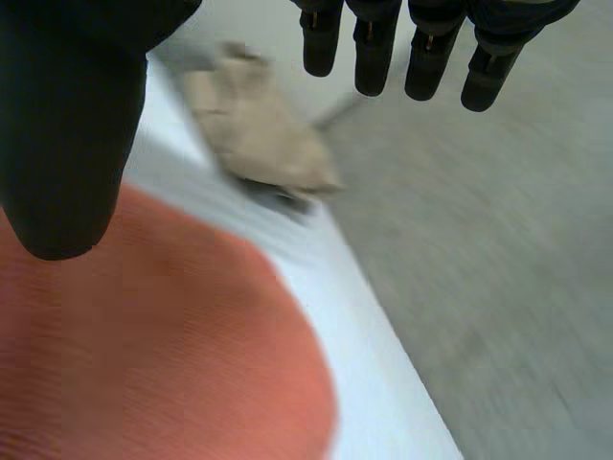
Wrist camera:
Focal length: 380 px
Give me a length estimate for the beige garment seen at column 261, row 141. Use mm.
~217 millimetres
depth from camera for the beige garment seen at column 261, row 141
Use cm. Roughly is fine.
~44 centimetres
